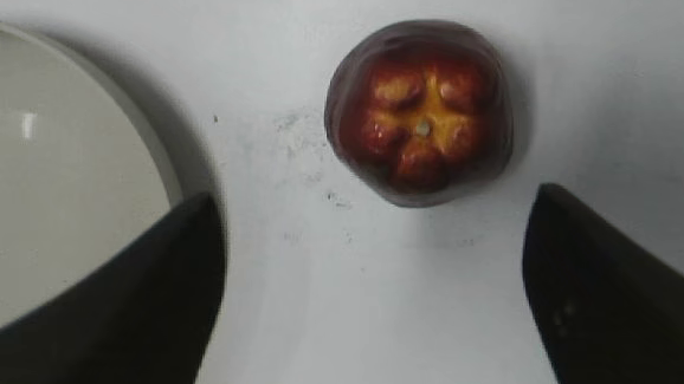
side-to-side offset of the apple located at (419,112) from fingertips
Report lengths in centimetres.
right by 1.4 cm
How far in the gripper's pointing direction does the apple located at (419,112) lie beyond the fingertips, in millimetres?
about 56 mm
